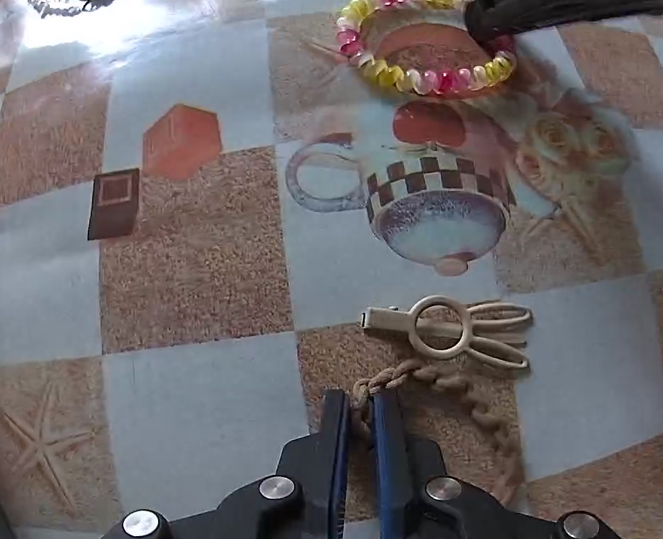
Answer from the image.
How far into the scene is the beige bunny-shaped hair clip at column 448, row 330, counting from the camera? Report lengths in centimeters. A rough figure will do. 13 cm
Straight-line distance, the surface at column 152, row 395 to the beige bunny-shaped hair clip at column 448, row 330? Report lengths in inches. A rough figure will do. 4 in
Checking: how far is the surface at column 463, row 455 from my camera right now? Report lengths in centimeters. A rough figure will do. 12 cm
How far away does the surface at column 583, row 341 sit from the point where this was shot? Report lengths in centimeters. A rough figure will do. 13 cm
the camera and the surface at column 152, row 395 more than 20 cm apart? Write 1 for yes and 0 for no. 0
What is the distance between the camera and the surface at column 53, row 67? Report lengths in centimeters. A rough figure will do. 16 cm
